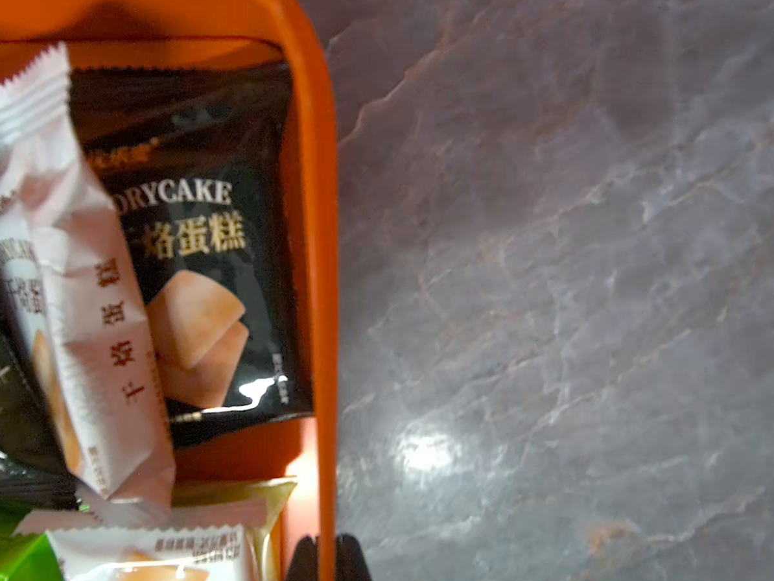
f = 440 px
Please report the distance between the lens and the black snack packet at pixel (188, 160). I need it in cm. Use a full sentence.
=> Seen from the camera, the black snack packet at pixel (188, 160) lies at a depth of 9.2cm.
